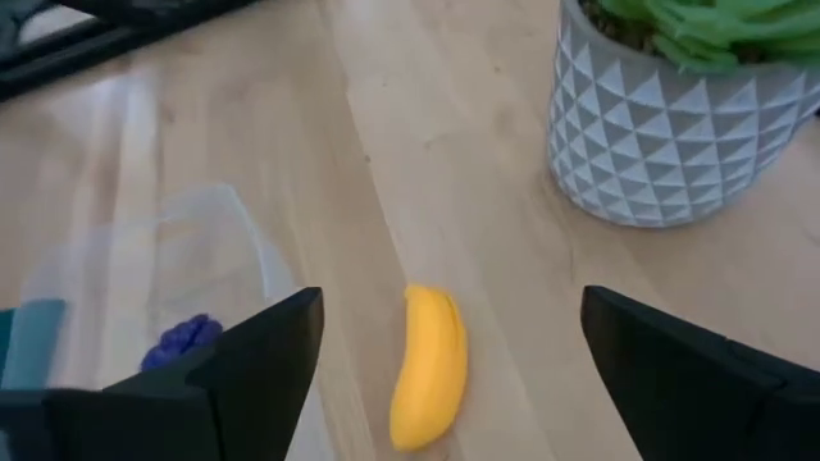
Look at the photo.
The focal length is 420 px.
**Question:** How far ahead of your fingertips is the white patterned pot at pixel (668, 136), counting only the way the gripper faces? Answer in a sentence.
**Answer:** Depth-wise, along the approach, the white patterned pot at pixel (668, 136) lies in front of the fingers by 10.0cm.

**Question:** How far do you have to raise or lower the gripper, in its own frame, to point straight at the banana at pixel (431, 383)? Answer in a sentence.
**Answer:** The TCP, moving up or down in the gripper's frame to center on the banana at pixel (431, 383), needs to go 9.8cm down.

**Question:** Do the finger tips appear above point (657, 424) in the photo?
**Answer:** Yes.

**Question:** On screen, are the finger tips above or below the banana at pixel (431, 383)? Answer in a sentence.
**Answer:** In the image, the finger tips are above the banana at pixel (431, 383).

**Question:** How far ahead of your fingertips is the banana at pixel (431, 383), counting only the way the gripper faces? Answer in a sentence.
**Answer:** Depth-wise, along the approach, the banana at pixel (431, 383) lies in front of the fingers by 8.3cm.

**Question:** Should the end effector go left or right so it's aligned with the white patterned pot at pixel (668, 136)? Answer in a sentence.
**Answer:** From the hand's current position, the white patterned pot at pixel (668, 136) is to the right.

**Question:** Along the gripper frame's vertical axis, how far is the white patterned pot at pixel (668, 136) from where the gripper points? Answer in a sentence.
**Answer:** In the gripper frame, the vertical correction needed to align with the white patterned pot at pixel (668, 136) is 3.0cm up.

